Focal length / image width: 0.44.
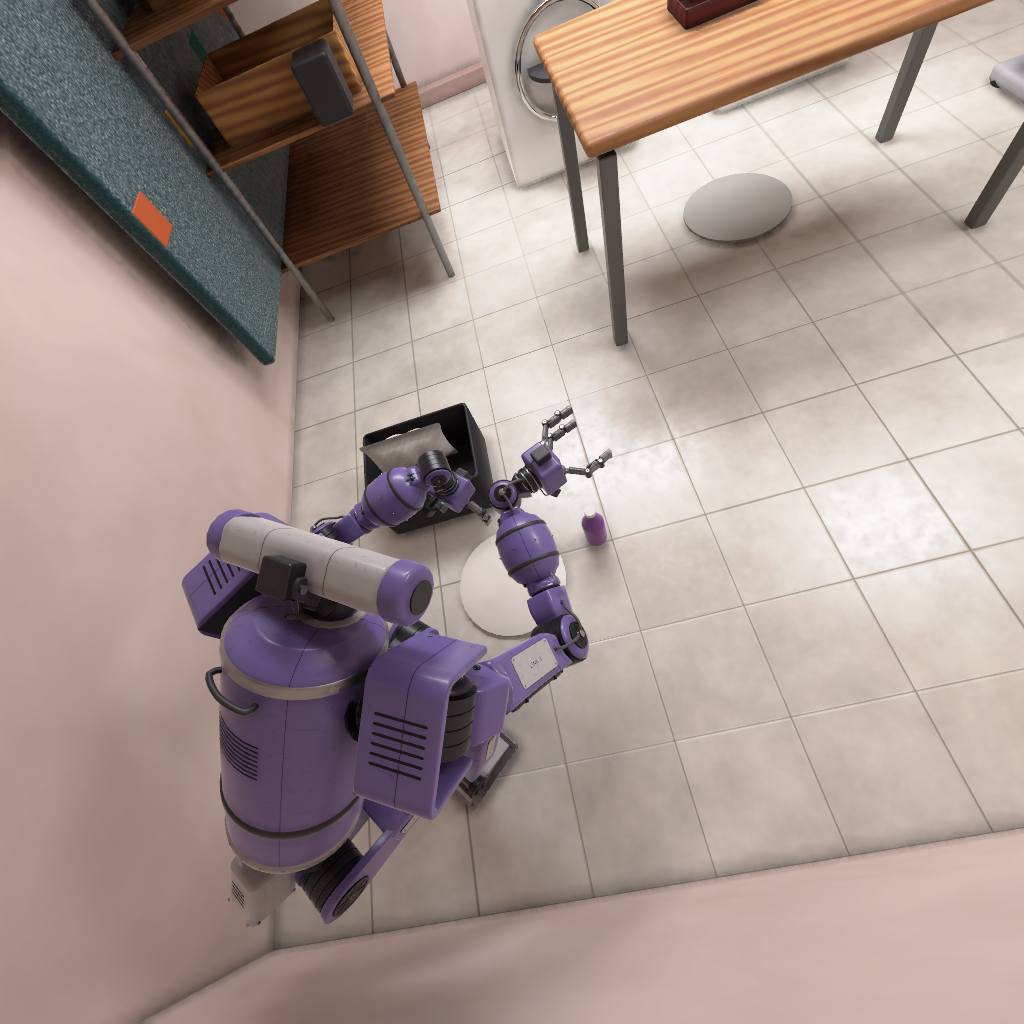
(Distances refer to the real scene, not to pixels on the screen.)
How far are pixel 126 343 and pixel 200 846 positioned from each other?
1.390m

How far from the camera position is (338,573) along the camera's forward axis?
22.89 inches

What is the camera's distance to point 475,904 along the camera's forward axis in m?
1.246

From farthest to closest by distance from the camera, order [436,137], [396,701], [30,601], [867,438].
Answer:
[436,137] → [867,438] → [30,601] → [396,701]

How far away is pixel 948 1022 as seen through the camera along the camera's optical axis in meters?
0.496

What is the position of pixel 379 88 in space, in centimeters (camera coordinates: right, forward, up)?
(-47.5, 172.8, 151.7)

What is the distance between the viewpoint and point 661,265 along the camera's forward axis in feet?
6.628

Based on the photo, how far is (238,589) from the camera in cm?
73.2

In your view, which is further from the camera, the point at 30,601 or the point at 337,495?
the point at 337,495

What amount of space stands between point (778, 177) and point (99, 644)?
2875 millimetres

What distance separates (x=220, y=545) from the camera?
65.6 cm

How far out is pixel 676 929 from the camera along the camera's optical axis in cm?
88.6

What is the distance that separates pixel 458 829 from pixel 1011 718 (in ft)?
4.558

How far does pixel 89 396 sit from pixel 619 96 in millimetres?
1601

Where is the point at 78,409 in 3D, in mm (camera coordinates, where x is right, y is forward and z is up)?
(-1092, 1215, 258)

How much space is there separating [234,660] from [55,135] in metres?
1.513

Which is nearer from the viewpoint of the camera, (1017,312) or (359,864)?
(359,864)

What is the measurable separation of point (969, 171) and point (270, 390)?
2878mm

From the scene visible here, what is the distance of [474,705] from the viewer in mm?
660

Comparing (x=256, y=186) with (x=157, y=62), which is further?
(x=256, y=186)

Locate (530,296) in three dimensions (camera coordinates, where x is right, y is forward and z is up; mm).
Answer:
(82, 2143, 957)

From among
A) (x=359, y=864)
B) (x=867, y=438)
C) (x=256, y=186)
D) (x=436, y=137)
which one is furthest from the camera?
(x=436, y=137)

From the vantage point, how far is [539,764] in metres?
1.345
